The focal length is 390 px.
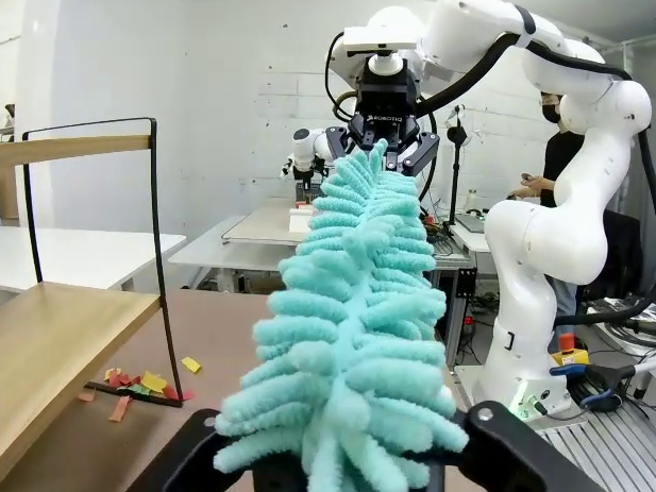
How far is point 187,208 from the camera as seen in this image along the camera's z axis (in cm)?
324.1

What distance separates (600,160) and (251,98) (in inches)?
114.05

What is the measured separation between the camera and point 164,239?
1257 millimetres

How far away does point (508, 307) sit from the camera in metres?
0.63

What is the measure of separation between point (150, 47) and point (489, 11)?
2553mm

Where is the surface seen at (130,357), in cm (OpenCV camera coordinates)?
(-31.8, 17.9, 54.6)

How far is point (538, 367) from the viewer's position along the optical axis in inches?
24.11

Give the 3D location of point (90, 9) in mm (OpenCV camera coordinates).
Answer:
(-1230, -1237, 1452)

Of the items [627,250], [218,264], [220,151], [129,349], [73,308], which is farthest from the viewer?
[220,151]

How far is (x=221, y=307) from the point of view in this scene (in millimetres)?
757

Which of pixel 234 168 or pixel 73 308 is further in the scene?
pixel 234 168

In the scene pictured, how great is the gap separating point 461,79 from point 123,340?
0.48 m

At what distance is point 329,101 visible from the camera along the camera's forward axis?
9.867 ft

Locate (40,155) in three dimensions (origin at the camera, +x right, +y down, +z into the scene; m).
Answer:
(-0.194, -0.062, 0.204)

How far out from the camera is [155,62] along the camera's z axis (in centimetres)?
232.9

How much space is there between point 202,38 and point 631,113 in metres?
3.23

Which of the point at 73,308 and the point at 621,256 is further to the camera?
the point at 621,256

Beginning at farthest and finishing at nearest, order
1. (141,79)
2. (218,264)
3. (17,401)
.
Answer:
(141,79)
(218,264)
(17,401)

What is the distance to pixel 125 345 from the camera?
0.58m

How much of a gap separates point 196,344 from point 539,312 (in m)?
0.59

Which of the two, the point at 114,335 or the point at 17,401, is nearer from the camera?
the point at 17,401

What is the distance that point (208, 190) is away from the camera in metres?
3.20

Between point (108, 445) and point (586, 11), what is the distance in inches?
161.12
